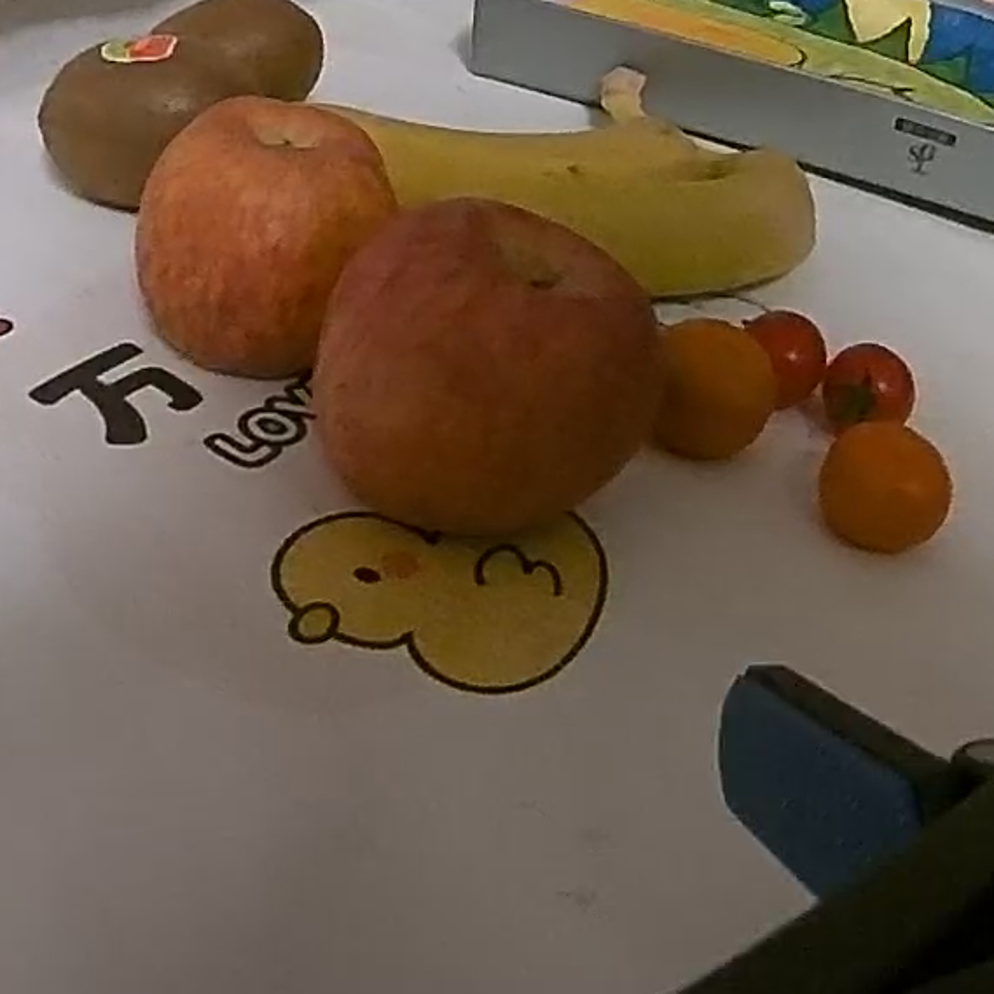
Input: For the apple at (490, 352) to end up at the small orange at (713, 374), does it shift right or left?
Output: right
Input: Is the width of the apple greater than 3 cm?
Output: Yes.
